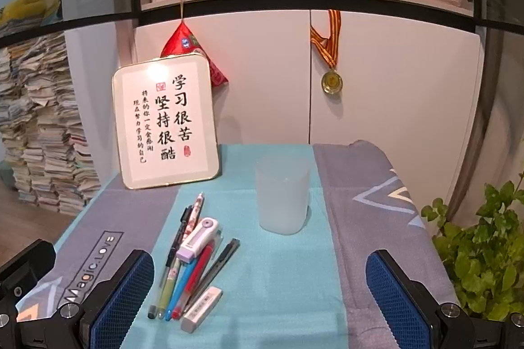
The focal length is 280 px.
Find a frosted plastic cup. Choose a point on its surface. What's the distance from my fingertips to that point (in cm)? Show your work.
Where the fingertips would meet: pixel (263, 249), depth ≈ 12.9 cm
Frosted plastic cup: pixel (291, 184), depth ≈ 34.2 cm
Forward = object depth − fingertip depth = 34.2 − 12.9 = 21.3 cm
Right of the fingertips ≈ 3.7 cm
Down from the fingertips ≈ -2.3 cm
Distance = √(forward² + right² + down²) = √(21.3² + 3.7² + (-2.3)²) = 21.7 cm
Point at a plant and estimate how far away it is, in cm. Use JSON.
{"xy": [487, 267], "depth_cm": 41.6}
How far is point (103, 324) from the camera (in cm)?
6.5
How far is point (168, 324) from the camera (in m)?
0.258
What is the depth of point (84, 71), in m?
0.714
